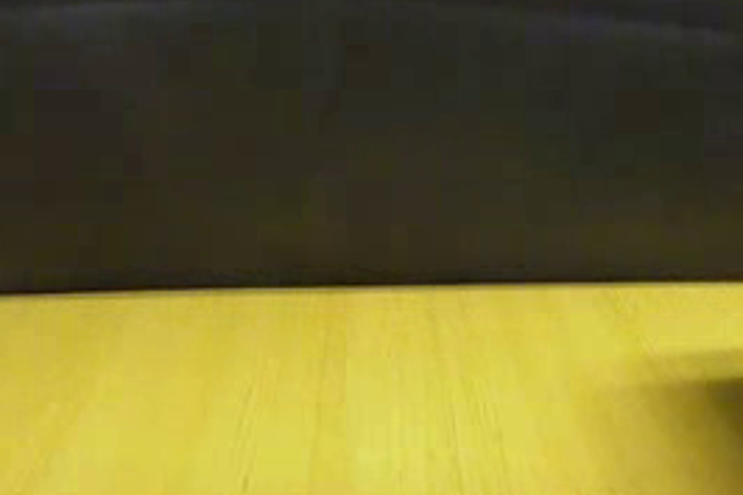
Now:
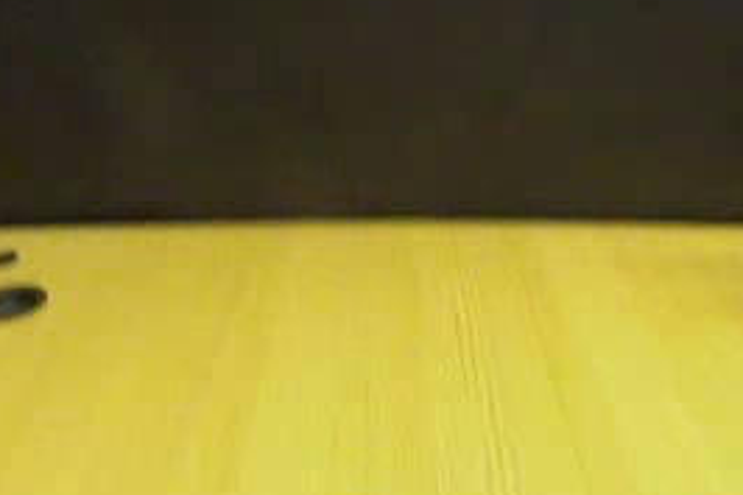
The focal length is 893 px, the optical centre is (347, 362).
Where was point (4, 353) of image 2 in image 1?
out of view
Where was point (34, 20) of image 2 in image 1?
out of view
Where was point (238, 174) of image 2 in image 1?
[70, 253]
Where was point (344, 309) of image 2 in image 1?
[137, 383]
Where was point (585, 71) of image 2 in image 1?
[372, 149]
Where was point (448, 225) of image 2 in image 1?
[264, 293]
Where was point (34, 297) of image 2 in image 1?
out of view
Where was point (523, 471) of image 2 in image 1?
out of view
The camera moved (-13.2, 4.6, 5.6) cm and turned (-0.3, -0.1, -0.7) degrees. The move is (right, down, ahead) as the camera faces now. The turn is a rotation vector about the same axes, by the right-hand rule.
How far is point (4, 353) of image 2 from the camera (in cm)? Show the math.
In image 1: out of view, so can't triangulate
Depth by eye ≈ 46.4 cm
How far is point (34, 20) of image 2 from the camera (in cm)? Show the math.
In image 1: out of view, so can't triangulate
Depth by eye ≈ 50.0 cm
